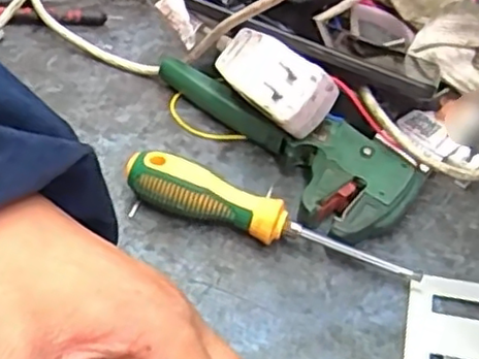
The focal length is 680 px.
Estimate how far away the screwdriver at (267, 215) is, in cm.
35.2
